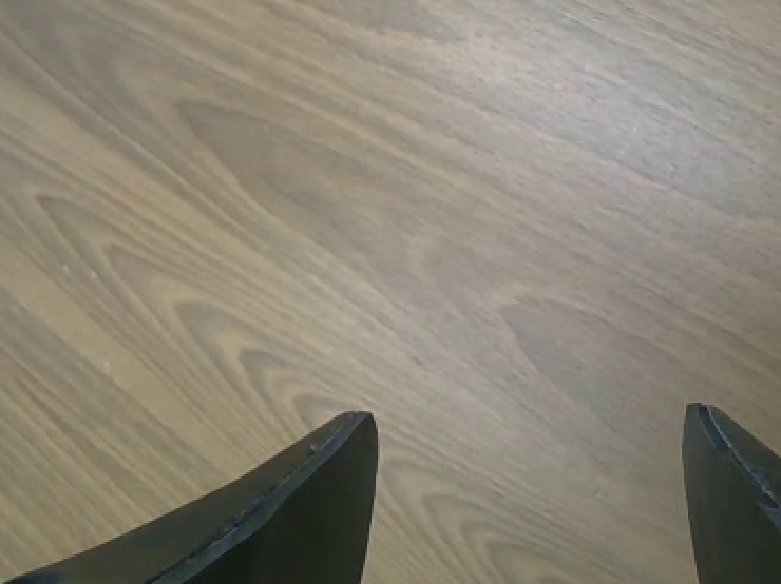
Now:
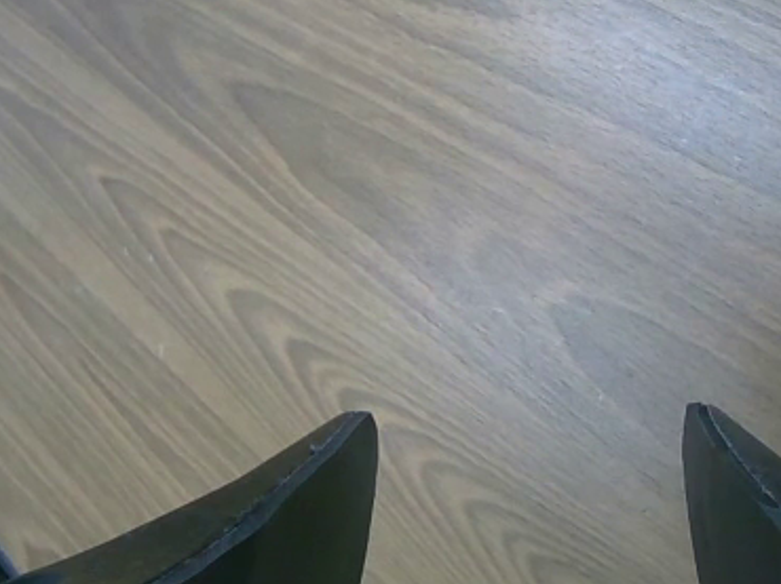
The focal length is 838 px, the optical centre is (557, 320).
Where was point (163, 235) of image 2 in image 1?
[107, 251]
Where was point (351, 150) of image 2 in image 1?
[302, 165]
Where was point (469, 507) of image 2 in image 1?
[428, 500]
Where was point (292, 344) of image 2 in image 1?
[246, 354]
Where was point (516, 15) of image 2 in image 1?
[462, 38]
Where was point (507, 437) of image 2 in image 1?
[463, 431]
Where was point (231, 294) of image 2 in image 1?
[180, 307]
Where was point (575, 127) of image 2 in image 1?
[520, 141]
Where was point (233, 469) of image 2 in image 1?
[187, 479]
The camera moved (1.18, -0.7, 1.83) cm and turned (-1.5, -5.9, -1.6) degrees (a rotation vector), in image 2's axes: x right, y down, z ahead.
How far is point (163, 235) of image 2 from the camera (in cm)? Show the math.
Same point in image 1: (107, 251)
Lens distortion: small
Corrected for the turn = (107, 251) rotated by (1.5, 5.9, 1.6) degrees = (214, 222)
Parallax in x = 214 - 163 = 51 px
Pixels from centre = 214 - 557 = -343 px
Depth = (focal length * move right - pixels from centre * move ahead) / parallax = (838 * 1.18 - (-343) * 1.83) / 51 = (988.84 - (-627.69)) / 51 = 1616.53 / 51 = 31.7 cm
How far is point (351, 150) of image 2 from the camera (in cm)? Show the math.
Same point in image 1: (302, 165)
Lens distortion: small
Corrected for the turn = (302, 165) rotated by (1.5, 5.9, 1.6) degrees = (397, 141)
Parallax in x = 397 - 351 = 46 px
Pixels from centre = 397 - 557 = -160 px
Depth = (focal length * move right - pixels from centre * move ahead) / parallax = (838 * 1.18 - (-160) * 1.83) / 46 = (988.84 - (-292.8)) / 46 = 1281.64 / 46 = 27.9 cm
